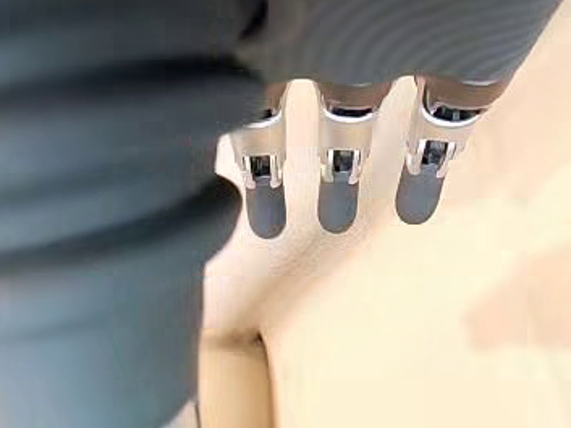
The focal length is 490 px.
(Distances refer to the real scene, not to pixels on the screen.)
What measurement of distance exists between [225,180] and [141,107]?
22mm

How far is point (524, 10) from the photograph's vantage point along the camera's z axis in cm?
7.3

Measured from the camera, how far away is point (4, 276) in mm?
55

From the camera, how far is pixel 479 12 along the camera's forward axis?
71mm

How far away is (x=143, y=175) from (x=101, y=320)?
0.019 m

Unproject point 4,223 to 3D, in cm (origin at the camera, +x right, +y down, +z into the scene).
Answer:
(-2.9, 0.1, 5.2)

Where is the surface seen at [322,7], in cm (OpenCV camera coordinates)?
(0.5, -2.6, 6.5)

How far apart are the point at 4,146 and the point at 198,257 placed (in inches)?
1.02

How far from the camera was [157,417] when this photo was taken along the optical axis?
0.240 feet

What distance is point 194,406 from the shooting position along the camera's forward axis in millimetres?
80

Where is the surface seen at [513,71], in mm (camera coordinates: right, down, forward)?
(42, -26, 91)

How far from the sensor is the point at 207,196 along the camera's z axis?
0.215 feet

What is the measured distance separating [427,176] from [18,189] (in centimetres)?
13.2

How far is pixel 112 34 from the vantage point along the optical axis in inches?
1.86

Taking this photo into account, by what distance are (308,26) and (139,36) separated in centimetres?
2.6

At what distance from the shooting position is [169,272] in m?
0.062

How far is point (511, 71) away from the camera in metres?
0.091
